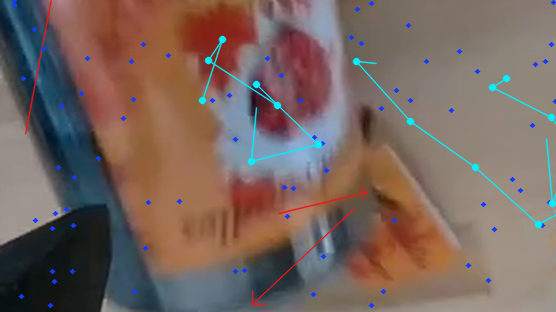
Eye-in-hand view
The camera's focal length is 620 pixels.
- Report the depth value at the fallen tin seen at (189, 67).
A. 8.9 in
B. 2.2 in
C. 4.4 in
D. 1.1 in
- C.
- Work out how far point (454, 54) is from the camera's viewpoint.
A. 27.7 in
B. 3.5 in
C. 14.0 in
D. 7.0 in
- D.
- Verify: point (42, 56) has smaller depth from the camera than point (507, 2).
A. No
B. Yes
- B.
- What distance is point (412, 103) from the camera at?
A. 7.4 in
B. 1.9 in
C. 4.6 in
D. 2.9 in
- A.
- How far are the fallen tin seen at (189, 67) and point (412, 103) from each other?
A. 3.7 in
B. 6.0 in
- A.
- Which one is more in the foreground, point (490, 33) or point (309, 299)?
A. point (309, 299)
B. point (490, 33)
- B.
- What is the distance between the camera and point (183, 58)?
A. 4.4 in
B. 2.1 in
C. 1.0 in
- A.
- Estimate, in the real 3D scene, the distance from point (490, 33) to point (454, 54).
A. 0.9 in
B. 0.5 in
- B.
